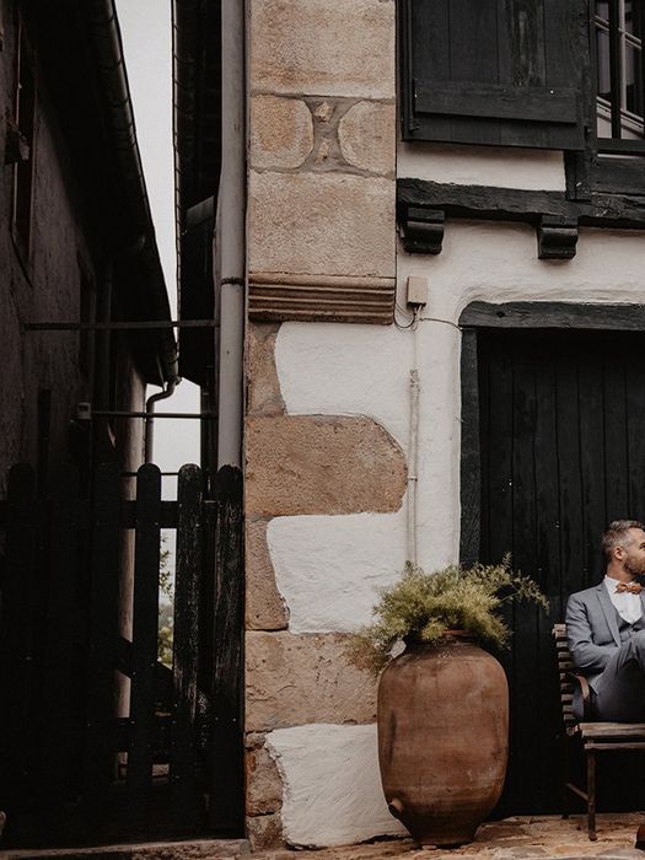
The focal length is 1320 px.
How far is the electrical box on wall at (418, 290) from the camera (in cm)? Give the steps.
Endpoints: (417, 276), (417, 308)
True span ≈ 14.5 cm
Apparent span = 308 - 276 = 32 px
Distance = focal length × true span / apparent span = 1320 × 14.5 / 32 = 598.1 cm
